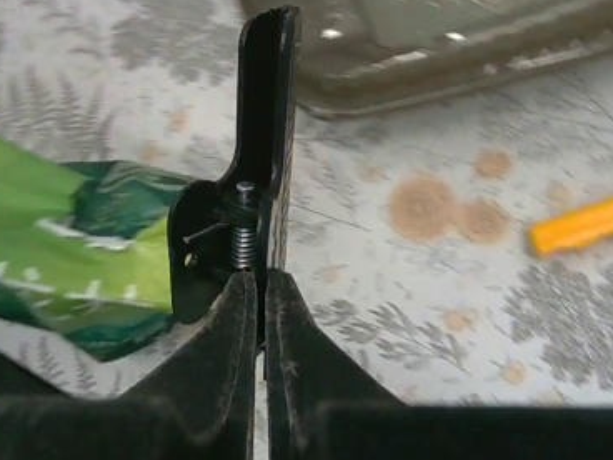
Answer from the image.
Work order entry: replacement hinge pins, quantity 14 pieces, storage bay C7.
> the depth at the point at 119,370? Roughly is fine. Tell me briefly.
Around 494 mm.
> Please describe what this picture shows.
A dark gripper holds a black object with a metal spring above a pale, botanically patterned surface, on which lie a green package, an orange bar-like item and part of a greyish tray.
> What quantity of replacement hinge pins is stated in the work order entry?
The stated quantity is 14 pieces.
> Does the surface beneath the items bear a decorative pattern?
Yes, the surface is decorated with leaves and flowers.
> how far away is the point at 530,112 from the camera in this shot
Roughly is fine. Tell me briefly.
Estimated at 441 mm.
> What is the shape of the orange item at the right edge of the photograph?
The visible part is straight and elongated, like a bar.
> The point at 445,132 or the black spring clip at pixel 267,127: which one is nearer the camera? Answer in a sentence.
The black spring clip at pixel 267,127 is closer to the camera.
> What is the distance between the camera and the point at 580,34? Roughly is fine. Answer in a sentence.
It's roughly 361 mm from the lens.
